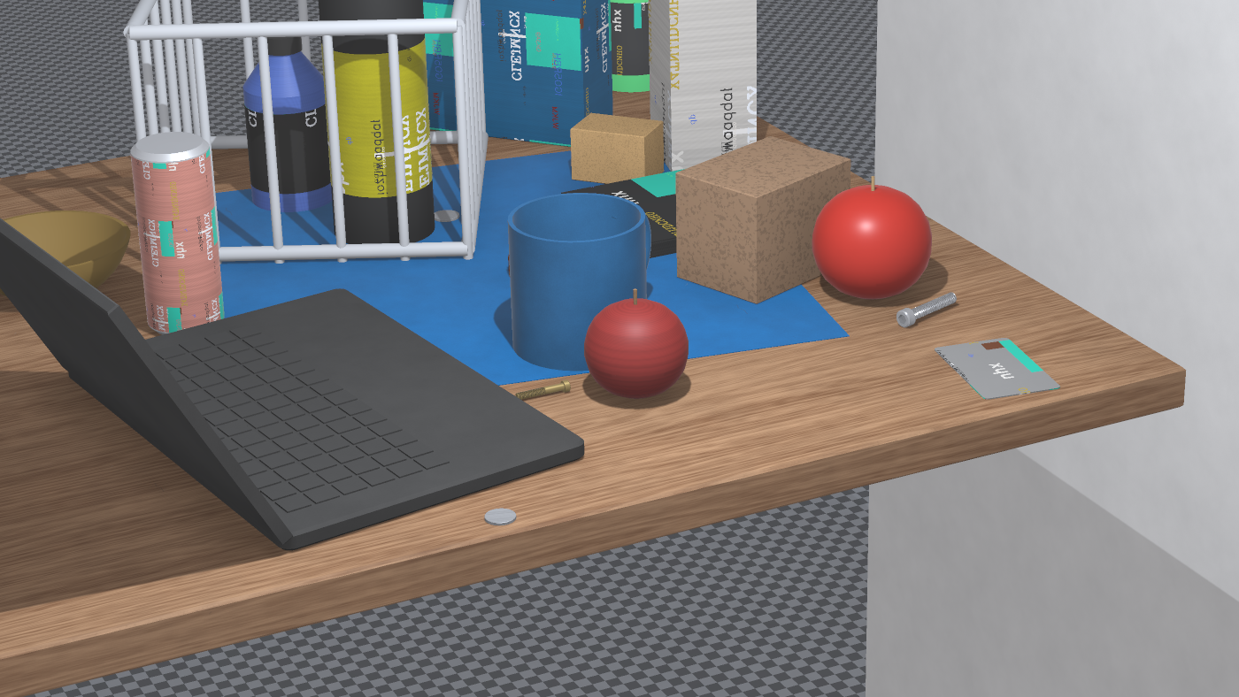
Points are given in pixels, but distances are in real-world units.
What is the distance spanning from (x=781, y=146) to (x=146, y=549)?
60.3cm

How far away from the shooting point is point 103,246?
1.966 m

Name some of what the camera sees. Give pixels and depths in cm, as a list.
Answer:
- coin (500, 517): 160.0 cm
- laptop (291, 402): 172.9 cm

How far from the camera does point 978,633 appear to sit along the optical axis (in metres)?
2.551

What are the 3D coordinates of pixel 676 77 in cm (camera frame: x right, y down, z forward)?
(4.5, -21.1, 210.3)

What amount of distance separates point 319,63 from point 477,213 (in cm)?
324.9

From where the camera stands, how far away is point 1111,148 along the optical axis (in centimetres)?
219.7

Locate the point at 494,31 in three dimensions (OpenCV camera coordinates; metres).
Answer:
(-0.101, -0.257, 2.184)

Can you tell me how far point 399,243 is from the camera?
6.487 feet

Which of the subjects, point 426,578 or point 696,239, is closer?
point 426,578

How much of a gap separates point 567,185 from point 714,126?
125 millimetres

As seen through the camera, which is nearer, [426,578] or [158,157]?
[426,578]

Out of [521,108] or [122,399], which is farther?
[521,108]

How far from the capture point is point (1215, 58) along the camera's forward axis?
2049 mm

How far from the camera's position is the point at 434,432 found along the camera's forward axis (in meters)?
1.683

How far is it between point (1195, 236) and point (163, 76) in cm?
80.8

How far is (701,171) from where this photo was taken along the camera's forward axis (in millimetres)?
1906

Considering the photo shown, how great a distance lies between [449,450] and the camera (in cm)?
166.0
